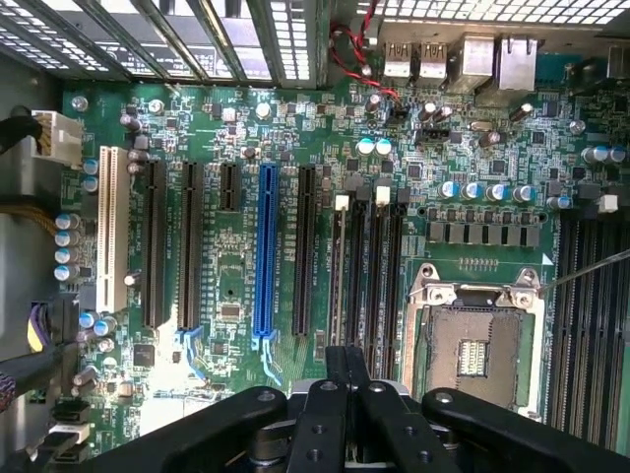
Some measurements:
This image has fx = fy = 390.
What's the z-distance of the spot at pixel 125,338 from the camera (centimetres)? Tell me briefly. The camera is separated from the spot at pixel 125,338 by 21.6 cm.
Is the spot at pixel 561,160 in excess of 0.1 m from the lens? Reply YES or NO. YES
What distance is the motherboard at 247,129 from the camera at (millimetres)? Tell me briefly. Along the camera's viewing axis, the motherboard at 247,129 is 211 mm out.
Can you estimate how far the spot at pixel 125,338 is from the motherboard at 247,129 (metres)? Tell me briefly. The 3D distance between the motherboard at 247,129 and the spot at pixel 125,338 comes to 0.135 m.
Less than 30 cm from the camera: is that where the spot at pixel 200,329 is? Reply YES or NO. YES
